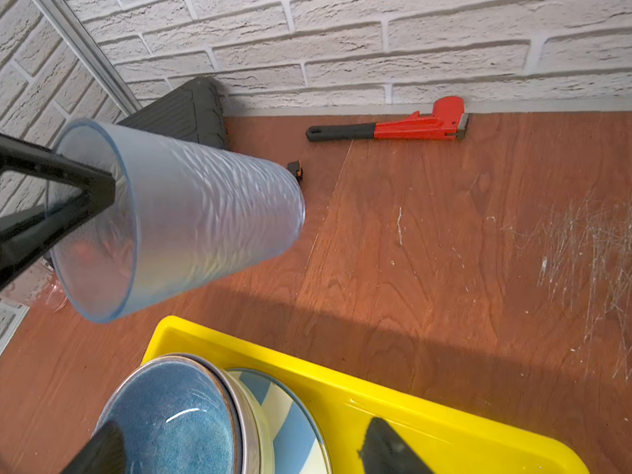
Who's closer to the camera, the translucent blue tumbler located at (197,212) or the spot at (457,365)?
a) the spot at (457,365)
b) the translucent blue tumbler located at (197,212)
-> b
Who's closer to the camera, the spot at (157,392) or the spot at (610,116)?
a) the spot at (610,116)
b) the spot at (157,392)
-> b
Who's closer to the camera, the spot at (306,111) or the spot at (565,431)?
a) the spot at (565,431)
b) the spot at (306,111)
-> a
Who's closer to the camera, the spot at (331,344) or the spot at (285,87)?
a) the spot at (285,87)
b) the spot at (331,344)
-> b
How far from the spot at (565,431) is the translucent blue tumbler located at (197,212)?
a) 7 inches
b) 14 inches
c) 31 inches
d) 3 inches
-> b
